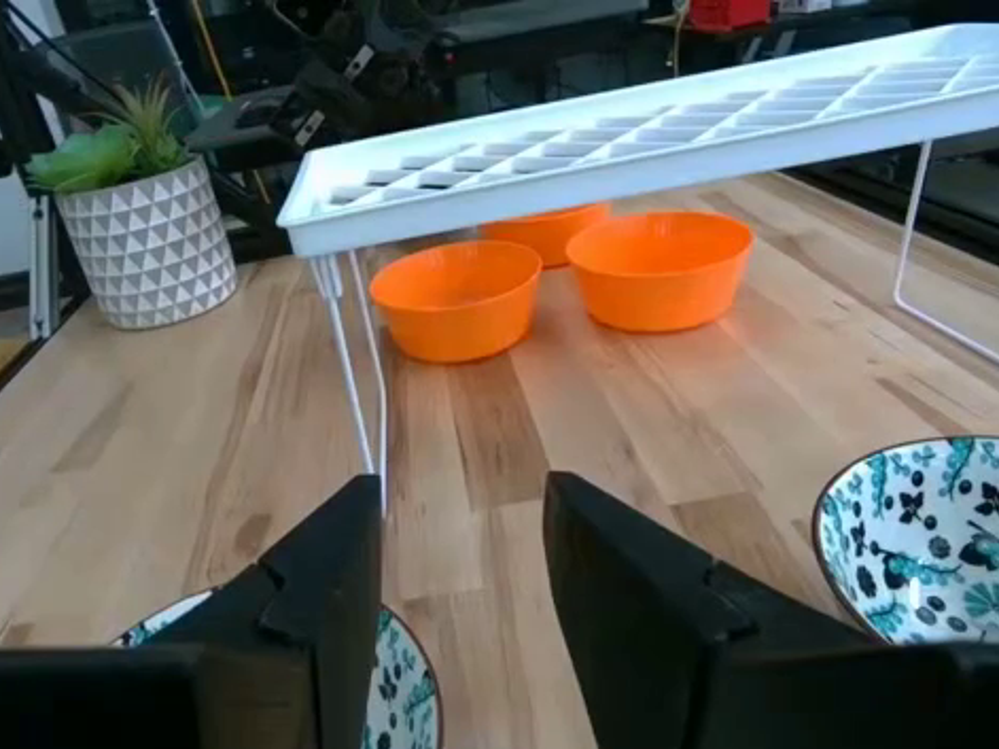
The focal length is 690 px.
Question: Left or right: which way must the jaws travel to line up with the patterned bowl at (940, 537)? Format: JSON
Answer: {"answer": "right"}

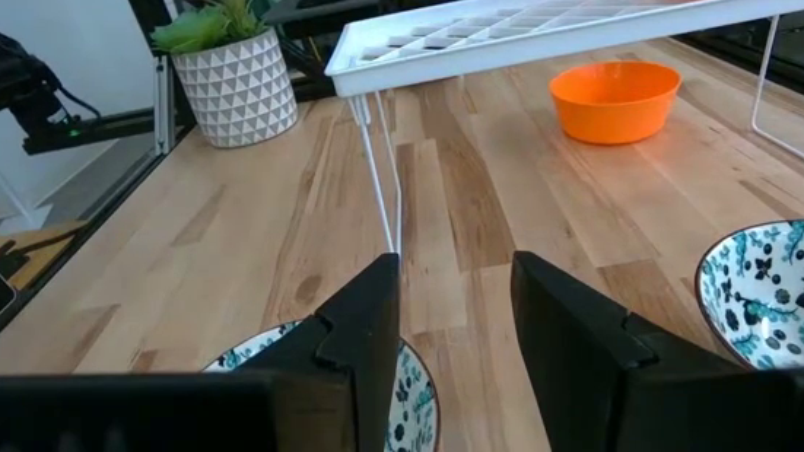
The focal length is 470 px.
Question: Left or right: which way must the jaws travel to line up with the patterned bowl at (784, 276)? Format: JSON
Answer: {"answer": "right"}

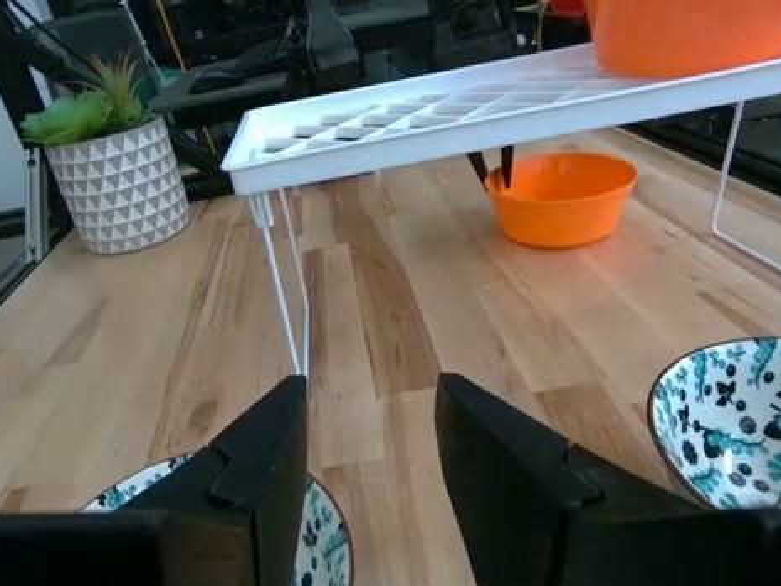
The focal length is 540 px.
Question: Left or right: which way must the jaws travel to line up with the patterned bowl at (749, 400)? Format: JSON
Answer: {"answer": "right"}

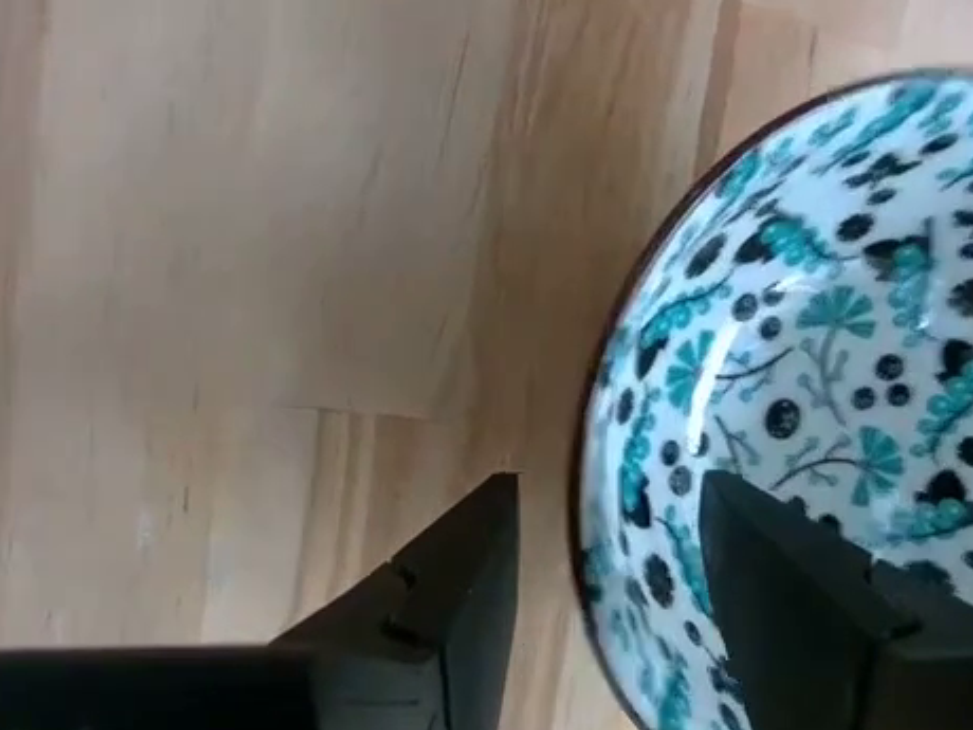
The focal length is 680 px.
Question: Left or right: which way must the jaws travel to line up with the patterned bowl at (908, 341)? Format: JSON
Answer: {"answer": "right"}

